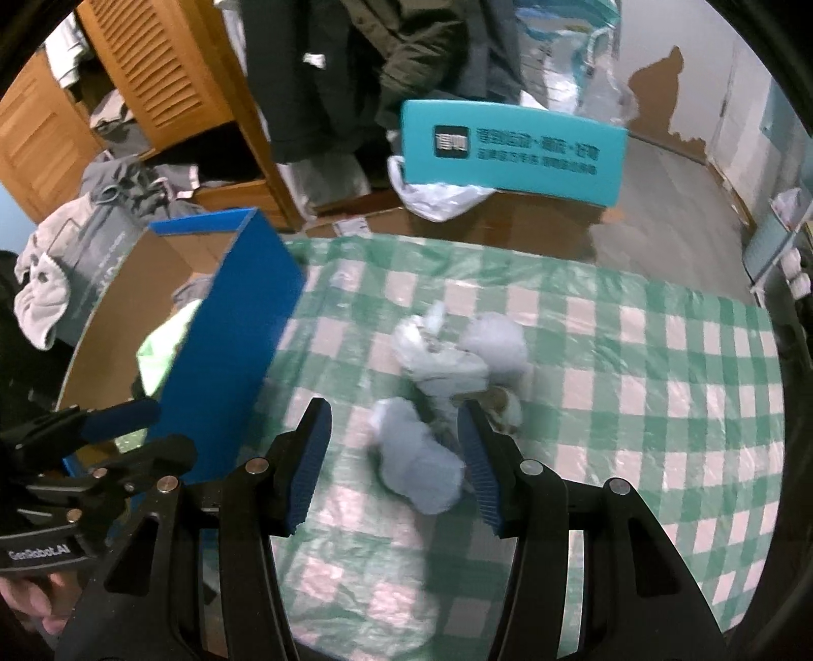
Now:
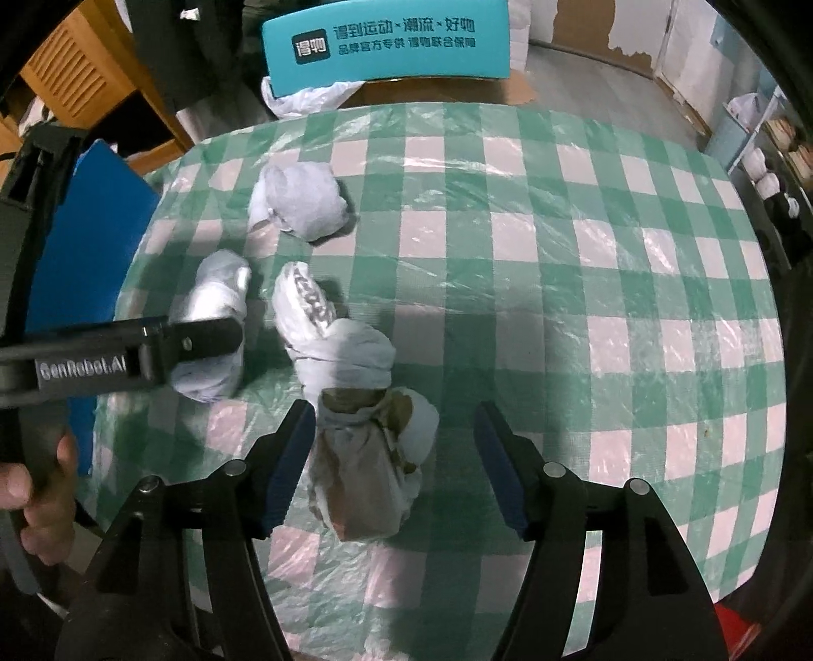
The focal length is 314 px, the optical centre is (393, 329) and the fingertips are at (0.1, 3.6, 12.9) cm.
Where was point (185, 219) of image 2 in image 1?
[358, 325]
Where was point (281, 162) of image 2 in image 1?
[460, 296]
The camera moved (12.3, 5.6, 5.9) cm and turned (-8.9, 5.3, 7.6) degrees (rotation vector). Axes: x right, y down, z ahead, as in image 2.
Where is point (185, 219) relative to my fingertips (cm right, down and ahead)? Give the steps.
In image 1: (358, 325)
Lens distortion: too large to triangulate
Depth ≈ 22.1 cm
Right of the camera ≈ -18.4 cm
Down from the camera ≈ -9.7 cm
Offset = (right, down, depth) - fingertips = (-18.4, -9.7, 22.1) - (0.1, 3.6, 12.9) = (-18.5, -13.3, 9.2) cm
Is that point where the fingertips would close? no
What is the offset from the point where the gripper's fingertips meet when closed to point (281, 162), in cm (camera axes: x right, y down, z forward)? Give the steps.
In image 1: (460, 296)
Lens distortion: too large to triangulate
Depth ≈ 22.6 cm
Right of the camera ≈ -9.4 cm
Down from the camera ≈ -14.0 cm
Offset = (right, down, depth) - fingertips = (-9.4, -14.0, 22.6) - (0.1, 3.6, 12.9) = (-9.5, -17.6, 9.7) cm
Is that point where the fingertips would close? no
